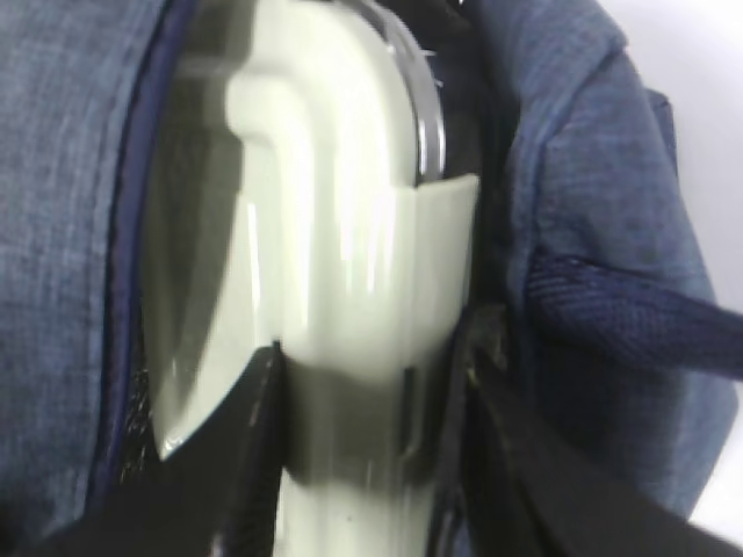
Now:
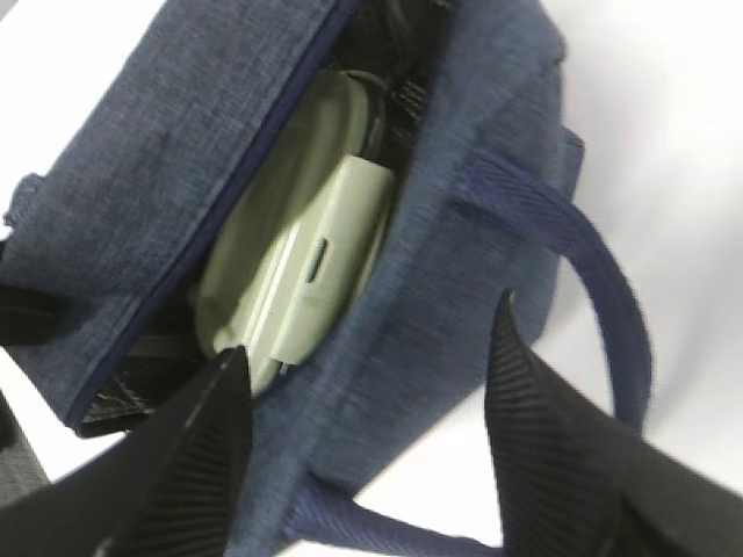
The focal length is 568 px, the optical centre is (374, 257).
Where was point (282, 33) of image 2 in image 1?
[91, 102]
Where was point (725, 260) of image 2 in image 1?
out of view
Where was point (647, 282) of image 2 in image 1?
out of view
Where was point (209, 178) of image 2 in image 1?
[75, 335]
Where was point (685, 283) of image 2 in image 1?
out of view
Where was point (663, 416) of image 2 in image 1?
out of view
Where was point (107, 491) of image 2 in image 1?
on the gripper
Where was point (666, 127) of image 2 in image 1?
out of view
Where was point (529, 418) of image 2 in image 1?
on the gripper
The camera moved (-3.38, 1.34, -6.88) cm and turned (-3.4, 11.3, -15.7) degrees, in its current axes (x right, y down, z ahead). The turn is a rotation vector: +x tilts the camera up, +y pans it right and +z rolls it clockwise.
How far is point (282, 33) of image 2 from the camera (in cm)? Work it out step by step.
Same point in image 1: (91, 102)
Lens distortion: small
Without the rotation = (91, 102) rotated by (3.4, -11.3, 15.7) degrees = (-5, -55)
Disparity in x = -5 - 282 = -287 px
Pixels from centre = -5 - 374 = -379 px
Depth = (focal length × move right - pixels from centre × move ahead) / disparity = (568 × (-3.38) - (-379) × (-6.88)) / (-287) = (-1919.84 - 2607.52) / (-287) = -4527.36 / (-287) = 15.8 cm
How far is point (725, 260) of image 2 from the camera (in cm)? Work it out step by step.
Same point in image 1: out of view, so can't triangulate
Depth ≈ 28.3 cm
